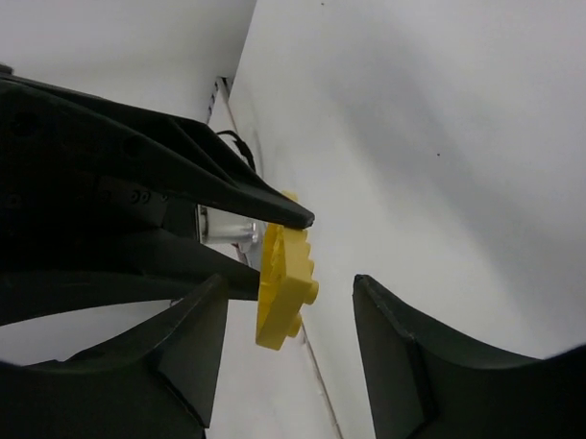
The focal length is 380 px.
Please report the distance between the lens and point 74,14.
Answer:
Around 620 millimeters
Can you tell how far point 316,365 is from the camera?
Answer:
Around 450 millimeters
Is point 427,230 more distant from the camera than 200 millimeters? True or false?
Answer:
True
